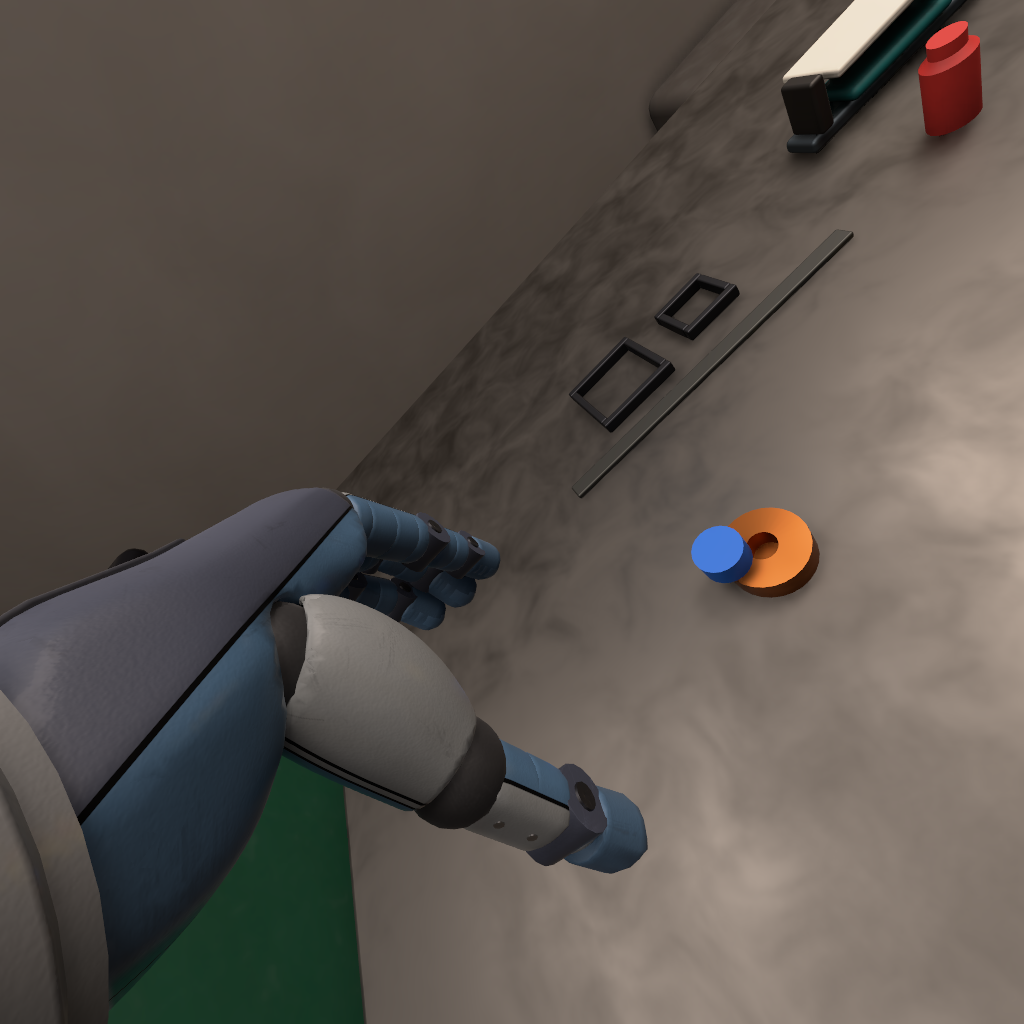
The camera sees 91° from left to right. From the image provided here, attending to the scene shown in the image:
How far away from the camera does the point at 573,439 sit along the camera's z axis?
53.4cm

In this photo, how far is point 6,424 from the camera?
4.235ft

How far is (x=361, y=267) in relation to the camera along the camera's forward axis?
1.370m

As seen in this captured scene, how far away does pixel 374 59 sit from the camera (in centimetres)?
114.6

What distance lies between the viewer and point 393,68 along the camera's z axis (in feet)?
3.823

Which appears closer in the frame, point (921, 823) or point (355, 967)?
point (921, 823)

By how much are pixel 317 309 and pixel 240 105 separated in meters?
0.444

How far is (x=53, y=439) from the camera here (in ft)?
4.415

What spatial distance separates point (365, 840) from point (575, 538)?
336mm

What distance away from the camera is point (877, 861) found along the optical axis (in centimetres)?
24.1

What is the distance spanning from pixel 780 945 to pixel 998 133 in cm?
57.4

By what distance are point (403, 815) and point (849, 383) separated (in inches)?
19.81

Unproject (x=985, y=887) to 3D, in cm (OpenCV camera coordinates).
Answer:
(20.5, 16.2, 21.6)

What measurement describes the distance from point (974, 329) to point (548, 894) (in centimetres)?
46.5

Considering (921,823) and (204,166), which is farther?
(204,166)

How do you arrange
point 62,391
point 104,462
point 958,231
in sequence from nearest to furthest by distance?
point 958,231 < point 62,391 < point 104,462

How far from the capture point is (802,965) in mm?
241

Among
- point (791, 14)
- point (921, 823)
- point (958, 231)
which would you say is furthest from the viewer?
point (791, 14)

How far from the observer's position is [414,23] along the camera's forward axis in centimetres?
113.5

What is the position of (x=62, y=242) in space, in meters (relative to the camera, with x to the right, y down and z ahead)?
(-1.021, -0.612, 1.136)

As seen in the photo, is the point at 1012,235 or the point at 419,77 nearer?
the point at 1012,235

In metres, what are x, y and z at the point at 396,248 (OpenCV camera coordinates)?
(-0.317, -0.723, 1.373)

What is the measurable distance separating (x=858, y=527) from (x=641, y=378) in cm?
25.9
